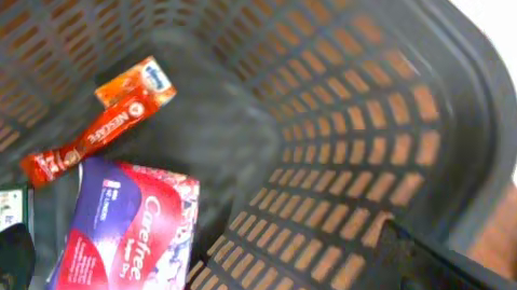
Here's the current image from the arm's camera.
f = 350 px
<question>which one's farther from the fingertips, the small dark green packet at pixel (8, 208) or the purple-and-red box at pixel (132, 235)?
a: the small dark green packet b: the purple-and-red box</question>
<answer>a</answer>
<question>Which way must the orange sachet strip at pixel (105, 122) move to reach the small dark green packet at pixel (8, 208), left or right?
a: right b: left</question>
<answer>b</answer>
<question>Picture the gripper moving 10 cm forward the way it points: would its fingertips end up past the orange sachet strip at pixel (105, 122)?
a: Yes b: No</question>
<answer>b</answer>
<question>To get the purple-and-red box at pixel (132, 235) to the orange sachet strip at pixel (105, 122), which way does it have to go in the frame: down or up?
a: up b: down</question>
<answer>a</answer>
